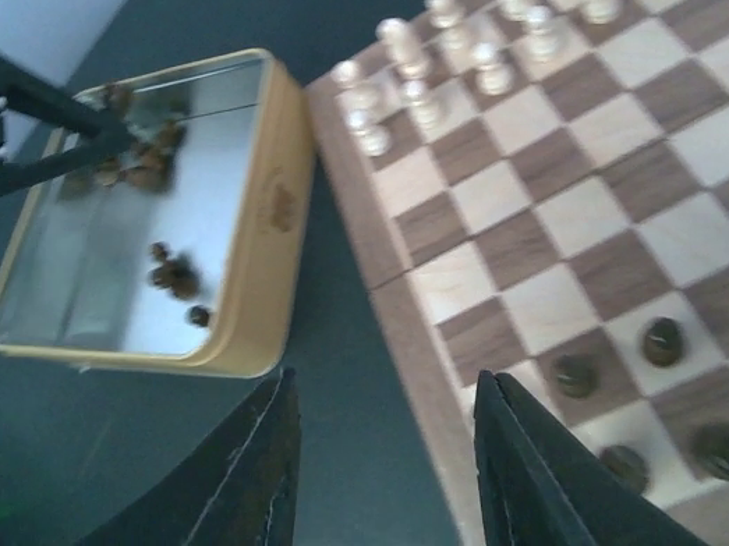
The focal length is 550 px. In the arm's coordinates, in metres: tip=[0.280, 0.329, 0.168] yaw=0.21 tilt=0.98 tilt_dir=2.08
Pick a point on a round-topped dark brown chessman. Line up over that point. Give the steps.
Round-topped dark brown chessman: at (728, 451)
Going straight down, the gripper lands at: (527, 446)
Gap right in the image ≈ 0.064 m
Gap up in the image ≈ -0.003 m
Image right, in the arm's axes = (cos(yaw), sin(yaw)) = (cos(0.21), sin(0.21)) = (0.978, 0.208)
Image up, in the arm's axes = (-sin(yaw), cos(yaw)) = (-0.208, 0.978)
Move = gap right × image right + gap up × image up = 0.064 × (0.978, 0.208) + (-0.003) × (-0.208, 0.978) = (0.063, 0.010) m
Target = tip + move = (0.280, 0.329) + (0.063, 0.010) = (0.343, 0.339) m
Distance to move = √(0.063² + 0.010²) = 0.064 m
Already lined up (within 0.02 m)? 0.064 ≥ 0.02, so no
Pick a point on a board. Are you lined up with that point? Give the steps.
Board: at (637, 184)
Going straight down, the gripper lands at: (527, 446)
Gap right in the image ≈ 0.057 m
Gap up in the image ≈ 0.099 m
Image right, in the arm's axes = (cos(yaw), sin(yaw)) = (cos(0.21), sin(0.21)) = (0.978, 0.208)
Image up, in the arm's axes = (-sin(yaw), cos(yaw)) = (-0.208, 0.978)
Move = gap right × image right + gap up × image up = 0.057 × (0.978, 0.208) + 0.099 × (-0.208, 0.978) = (0.035, 0.109) m
Target = tip + move = (0.280, 0.329) + (0.035, 0.109) = (0.315, 0.438) m
Distance to move = √(0.035² + 0.109²) = 0.114 m
Lined up (within 0.02 m)? 0.114 ≥ 0.02, so no
